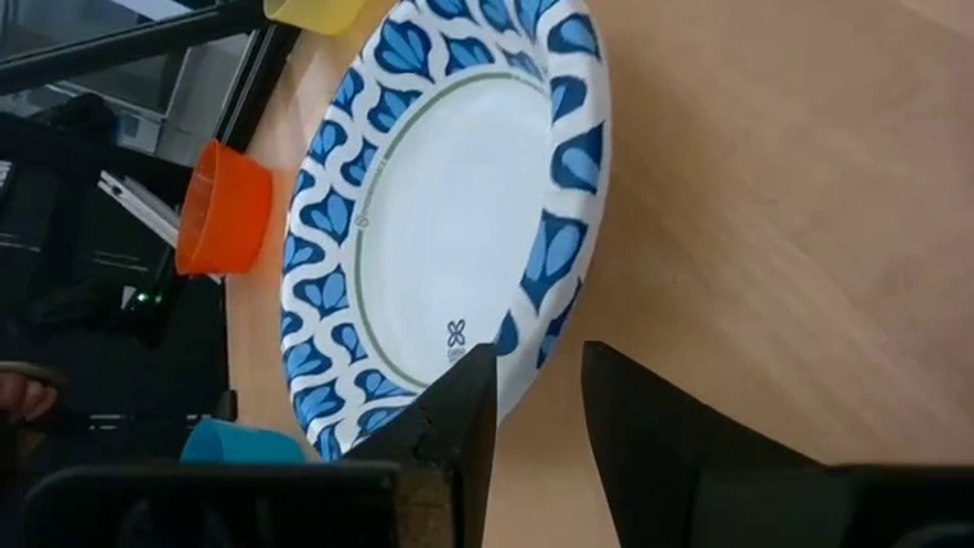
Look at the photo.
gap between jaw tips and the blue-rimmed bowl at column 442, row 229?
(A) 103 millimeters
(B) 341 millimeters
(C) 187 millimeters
A
